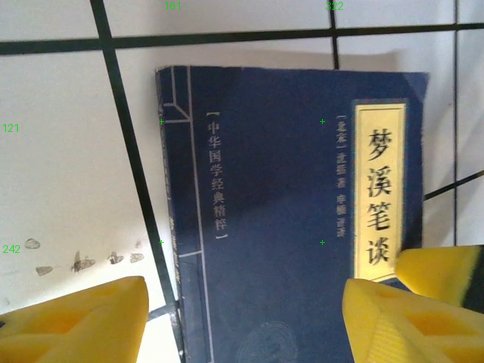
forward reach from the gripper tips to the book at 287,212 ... 37 millimetres
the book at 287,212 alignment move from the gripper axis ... 18 millimetres right; 6 millimetres up
